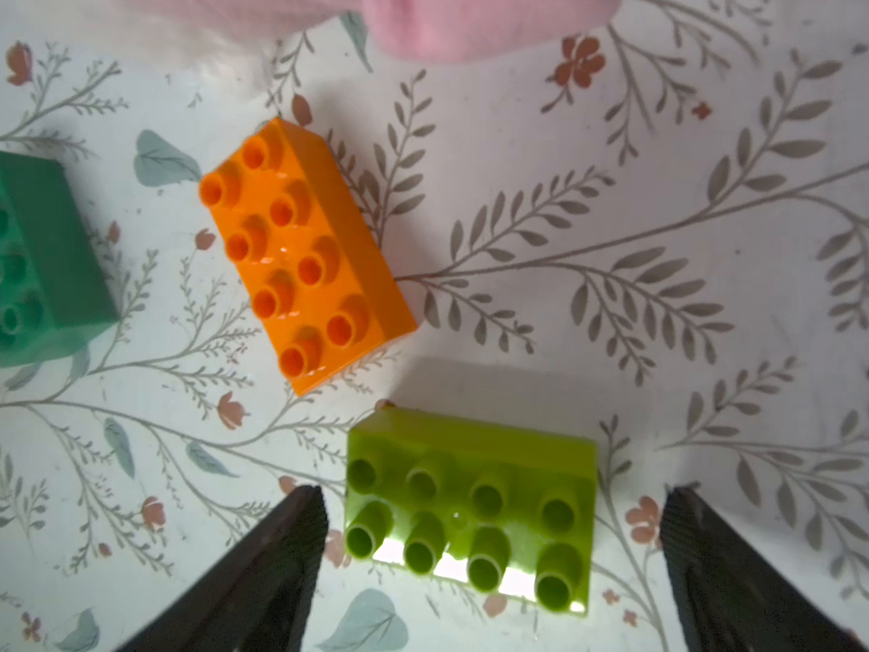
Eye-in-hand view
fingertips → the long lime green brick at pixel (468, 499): 0.8 cm
